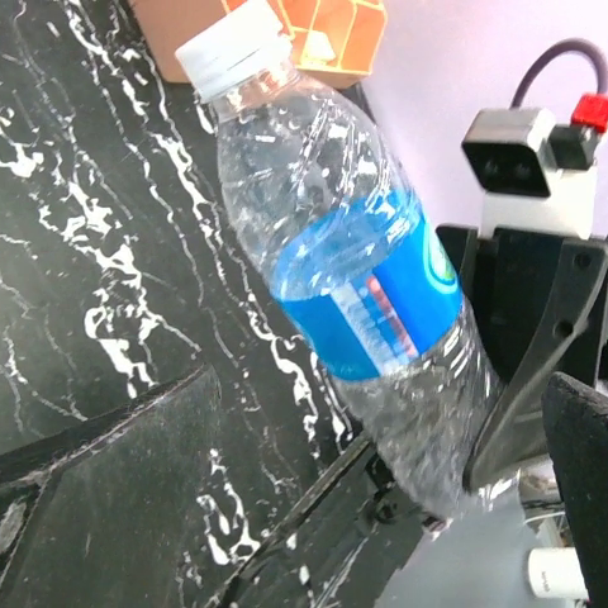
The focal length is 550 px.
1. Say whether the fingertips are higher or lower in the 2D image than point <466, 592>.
The fingertips are higher in the 2D image.
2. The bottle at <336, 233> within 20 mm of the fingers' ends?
No.
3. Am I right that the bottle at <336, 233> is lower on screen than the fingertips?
No.
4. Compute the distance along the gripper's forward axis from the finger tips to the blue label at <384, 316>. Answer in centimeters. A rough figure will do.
In the gripper's forward direction, the gap from the tips to the blue label at <384, 316> measures 3 cm.
